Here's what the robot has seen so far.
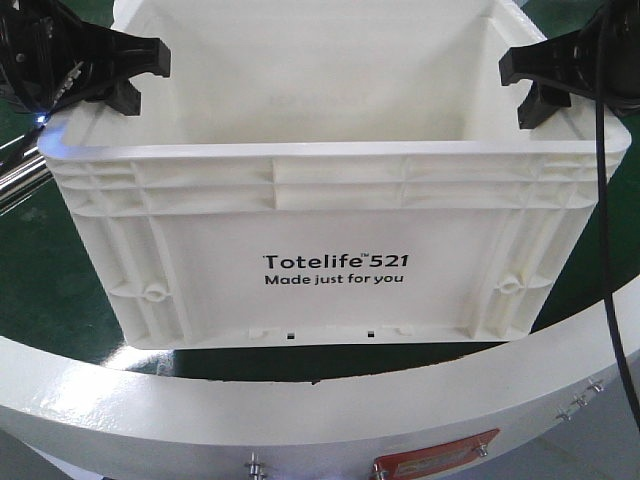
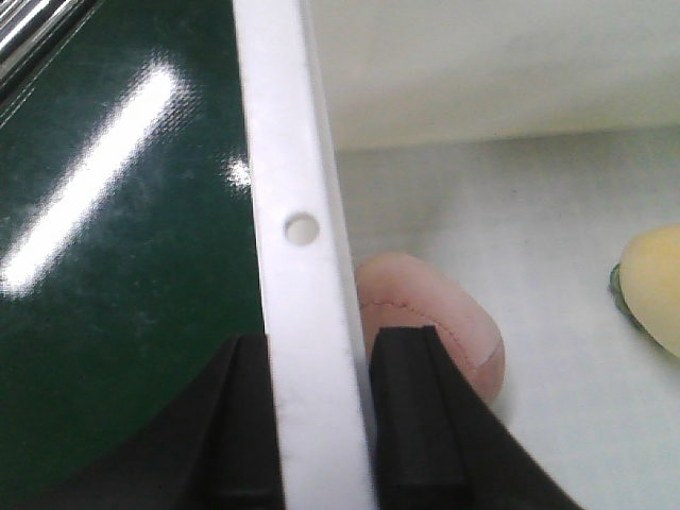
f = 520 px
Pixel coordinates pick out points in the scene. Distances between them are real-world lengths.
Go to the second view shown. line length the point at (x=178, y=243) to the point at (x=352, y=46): 0.16 metres
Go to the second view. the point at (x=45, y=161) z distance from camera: 0.35 metres
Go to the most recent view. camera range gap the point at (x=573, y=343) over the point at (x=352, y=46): 0.06 metres
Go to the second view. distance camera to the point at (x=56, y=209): 0.34 metres
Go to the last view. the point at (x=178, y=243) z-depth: 0.33 metres
